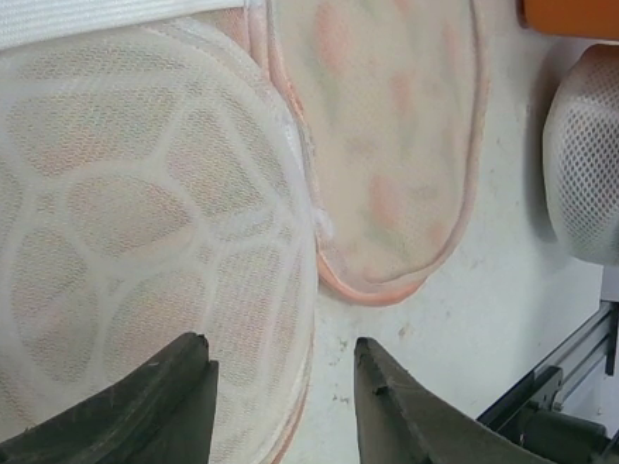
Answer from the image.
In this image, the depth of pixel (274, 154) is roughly 20.7 cm.
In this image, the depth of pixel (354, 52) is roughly 27.3 cm.
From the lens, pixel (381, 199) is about 30.0 cm away.
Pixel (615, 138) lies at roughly 41.0 cm from the camera.
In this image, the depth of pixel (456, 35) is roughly 34.4 cm.
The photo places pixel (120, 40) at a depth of 16.1 cm.
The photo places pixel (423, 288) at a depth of 35.0 cm.
